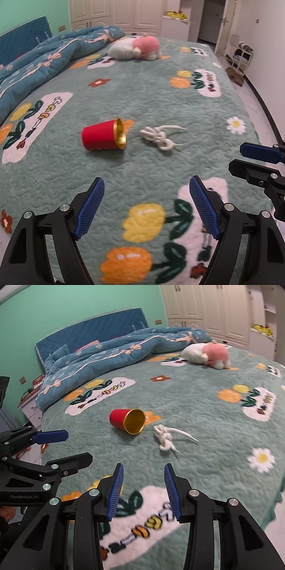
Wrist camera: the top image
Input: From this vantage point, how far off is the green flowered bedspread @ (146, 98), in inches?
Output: That's 16.1 in.
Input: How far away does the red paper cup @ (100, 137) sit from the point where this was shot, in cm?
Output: Roughly 25.6 cm from the viewpoint.
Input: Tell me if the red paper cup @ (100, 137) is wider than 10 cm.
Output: no
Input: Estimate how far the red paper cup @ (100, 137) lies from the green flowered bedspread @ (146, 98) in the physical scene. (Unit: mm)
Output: Somewhere around 218 mm.
